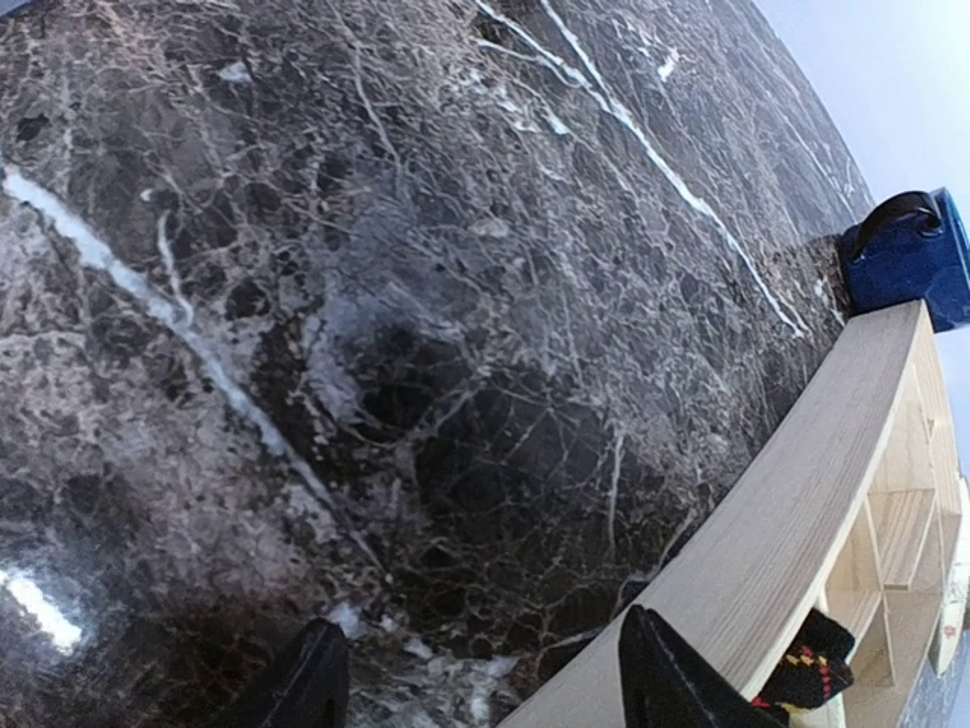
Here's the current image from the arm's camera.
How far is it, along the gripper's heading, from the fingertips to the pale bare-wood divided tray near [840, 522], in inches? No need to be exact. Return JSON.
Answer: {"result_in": 1}
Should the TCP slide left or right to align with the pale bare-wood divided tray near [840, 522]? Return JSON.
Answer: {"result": "right"}
